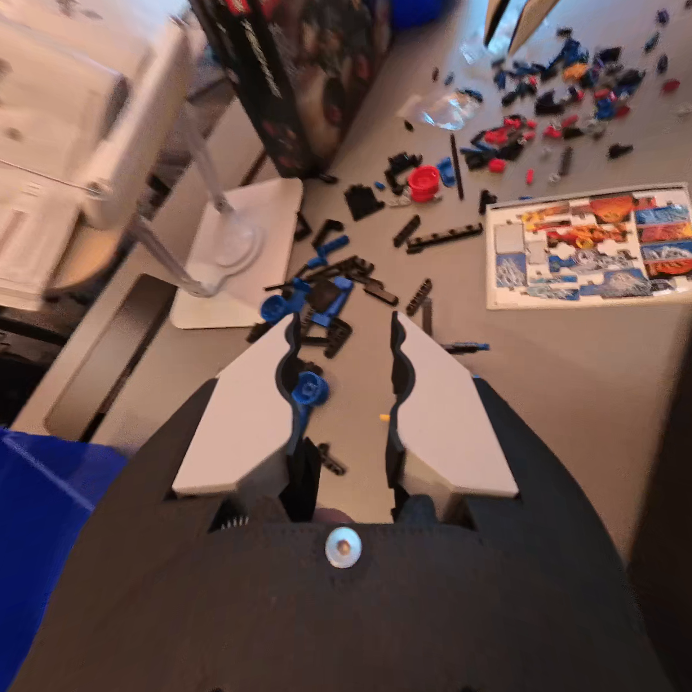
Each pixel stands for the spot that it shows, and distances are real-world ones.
What is the direct line distance between the point at (102,24) and the point at (247,140)? -> 27.4 cm
I'm trying to figure out if the point at (247,140) or the point at (510,222) is closer to the camera. Which? -> the point at (510,222)
Are the camera and the point at (386,149) more than 70 cm apart? -> no
